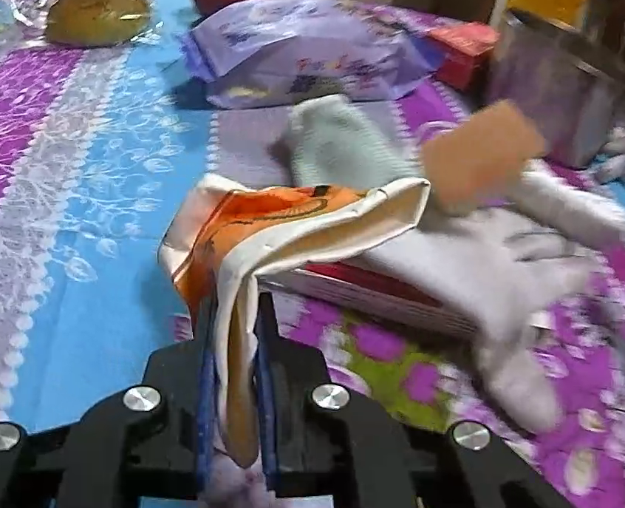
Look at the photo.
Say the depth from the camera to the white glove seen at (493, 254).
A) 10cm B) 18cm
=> B
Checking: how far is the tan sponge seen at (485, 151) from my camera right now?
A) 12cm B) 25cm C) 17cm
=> C
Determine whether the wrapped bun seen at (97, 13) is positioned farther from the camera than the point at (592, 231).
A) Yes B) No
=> A
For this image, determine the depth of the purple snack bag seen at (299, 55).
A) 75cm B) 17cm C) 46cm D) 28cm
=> D
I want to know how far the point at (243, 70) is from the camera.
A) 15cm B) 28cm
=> B
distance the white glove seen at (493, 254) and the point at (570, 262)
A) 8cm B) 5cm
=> B
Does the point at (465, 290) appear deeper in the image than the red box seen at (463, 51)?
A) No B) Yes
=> A
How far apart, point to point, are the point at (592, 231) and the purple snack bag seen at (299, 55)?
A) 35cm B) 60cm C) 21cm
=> C
